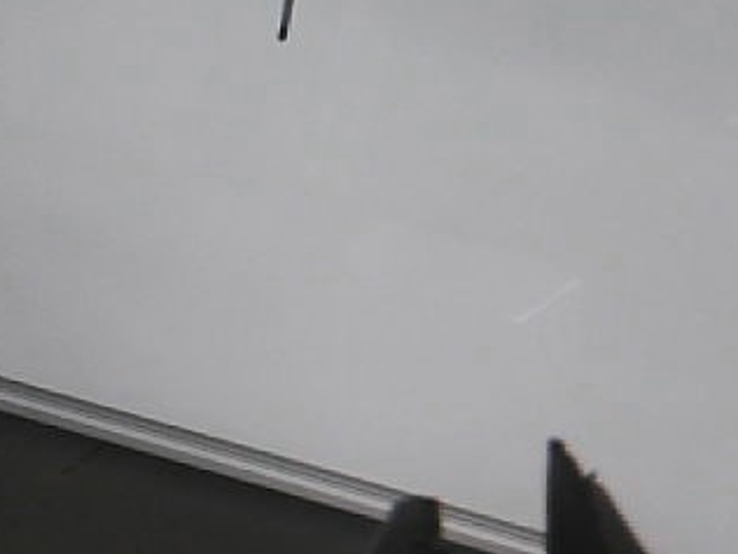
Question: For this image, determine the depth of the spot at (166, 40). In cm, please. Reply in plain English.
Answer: The spot at (166, 40) has a depth from the camera of 42.7 cm.

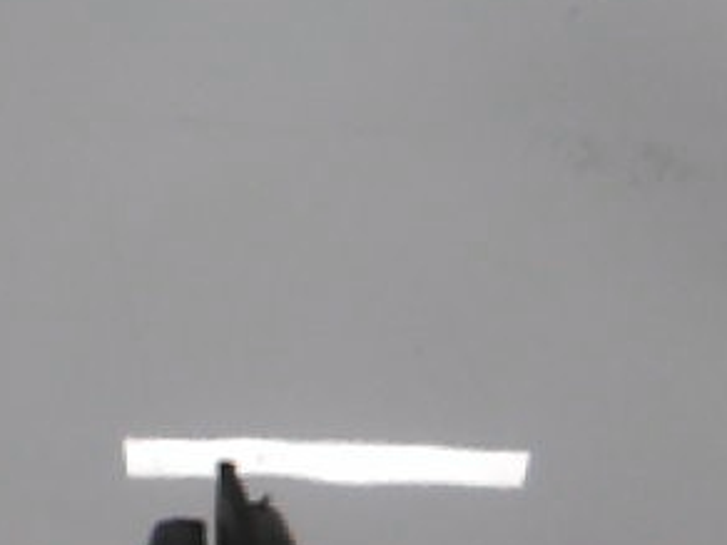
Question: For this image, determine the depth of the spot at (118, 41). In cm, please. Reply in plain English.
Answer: The spot at (118, 41) has a depth from the camera of 37.5 cm.

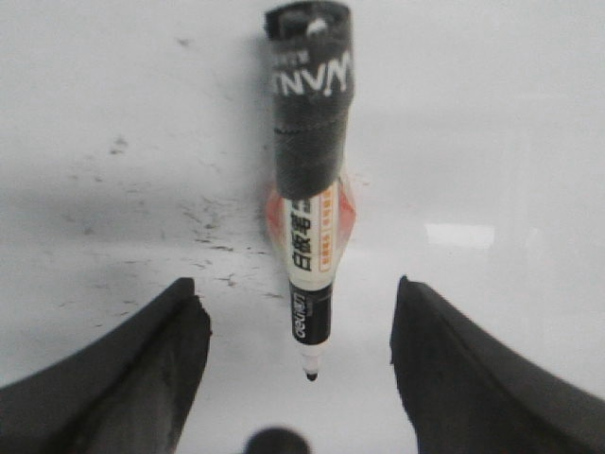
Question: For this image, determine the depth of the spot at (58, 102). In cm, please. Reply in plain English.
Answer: The spot at (58, 102) has a depth from the camera of 14.0 cm.

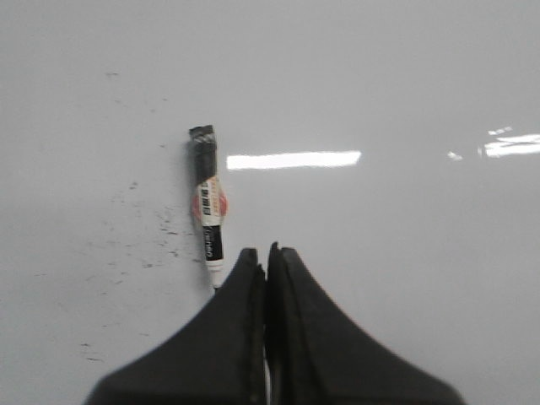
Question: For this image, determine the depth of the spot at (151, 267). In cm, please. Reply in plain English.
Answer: The spot at (151, 267) has a depth from the camera of 35.0 cm.

